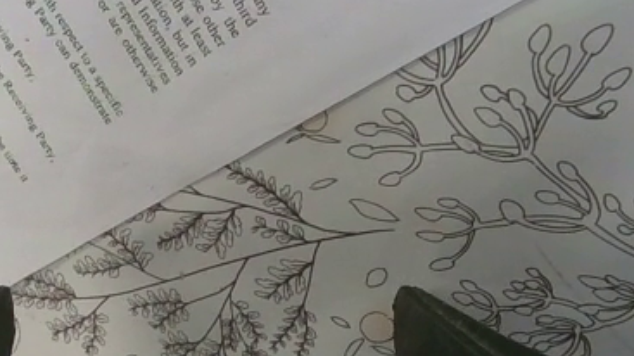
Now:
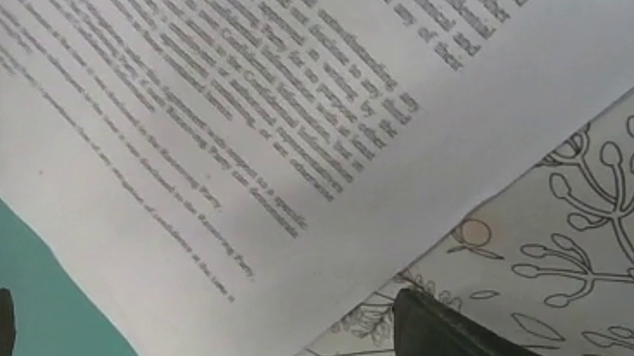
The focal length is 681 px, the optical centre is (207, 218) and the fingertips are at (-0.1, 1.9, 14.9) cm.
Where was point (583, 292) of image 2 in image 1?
[412, 167]
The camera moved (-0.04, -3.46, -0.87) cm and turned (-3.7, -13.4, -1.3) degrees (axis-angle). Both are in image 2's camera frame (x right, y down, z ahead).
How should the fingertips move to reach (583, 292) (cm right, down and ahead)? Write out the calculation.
Match in image 1: (412, 167)
Lens distortion: small
Without the rotation = (412, 167) rotated by (3.7, 13.4, 1.3) degrees = (607, 122)
Parallax in y = 122 - 292 = -170 px
Pixels from centre = 122 - 218 = -96 px
Depth = (focal length * move down - pixels from centre * move ahead) / parallax = (681 * (-3.46) - (-96) * (-0.87)) / (-170) = (-2356.26 - 83.52) / (-170) = -2439.78 / (-170) = 14.4 cm
Right of the camera = (x - centre x) * depth / focal length = (583 - 207) * 14.4 / 681 = 8.0 cm
Down from the camera = (y - centre y) * depth / focal length = (292 - 218) * 14.4 / 681 = 1.6 cm
From the fingertips = (right, down, depth) - fingertips = (8.0, 1.6, 14.4) - (-0.1, 1.9, 14.9) = (8.1, -0.3, -0.5) cm
If I closed now, would that point be between the fingertips? no
